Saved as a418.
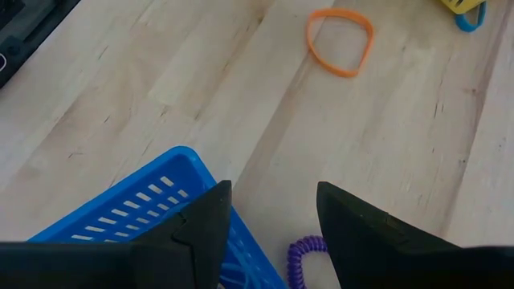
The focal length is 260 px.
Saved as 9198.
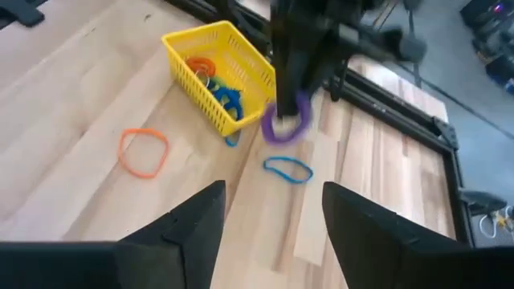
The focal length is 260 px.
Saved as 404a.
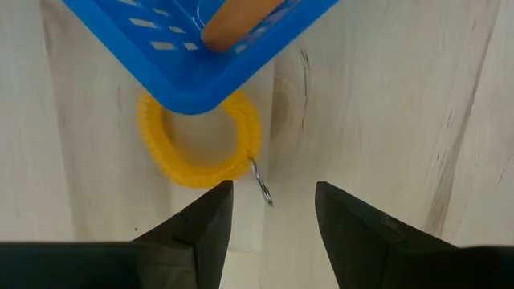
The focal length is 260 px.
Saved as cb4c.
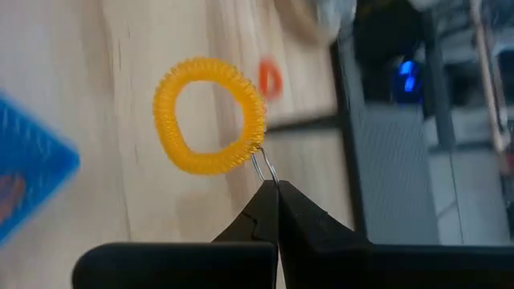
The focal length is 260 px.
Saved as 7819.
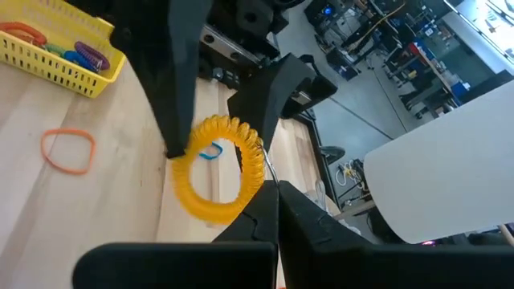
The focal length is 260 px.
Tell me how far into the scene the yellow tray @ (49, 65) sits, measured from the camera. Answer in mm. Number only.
317
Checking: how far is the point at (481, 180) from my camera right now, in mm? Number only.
322
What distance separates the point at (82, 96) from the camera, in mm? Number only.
359
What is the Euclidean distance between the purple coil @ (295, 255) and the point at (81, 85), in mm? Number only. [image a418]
201
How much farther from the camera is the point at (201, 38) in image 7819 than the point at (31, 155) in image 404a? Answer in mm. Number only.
38
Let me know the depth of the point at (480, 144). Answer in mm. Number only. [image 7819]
321
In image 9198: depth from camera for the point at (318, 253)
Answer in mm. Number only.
329
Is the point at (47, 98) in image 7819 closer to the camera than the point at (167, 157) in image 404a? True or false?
false
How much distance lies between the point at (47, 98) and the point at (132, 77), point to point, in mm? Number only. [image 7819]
131
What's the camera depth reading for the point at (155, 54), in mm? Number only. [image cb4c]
271
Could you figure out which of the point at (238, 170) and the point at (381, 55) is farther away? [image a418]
point at (381, 55)
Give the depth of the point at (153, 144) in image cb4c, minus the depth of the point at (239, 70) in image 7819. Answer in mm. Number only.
78
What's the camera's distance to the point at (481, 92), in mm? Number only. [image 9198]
2910
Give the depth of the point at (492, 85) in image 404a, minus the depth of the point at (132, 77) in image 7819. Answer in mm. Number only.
-316
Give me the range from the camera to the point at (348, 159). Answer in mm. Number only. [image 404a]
122
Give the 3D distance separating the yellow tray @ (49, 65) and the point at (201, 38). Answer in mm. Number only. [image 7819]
277
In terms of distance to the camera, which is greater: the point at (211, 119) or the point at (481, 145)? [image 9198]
point at (481, 145)
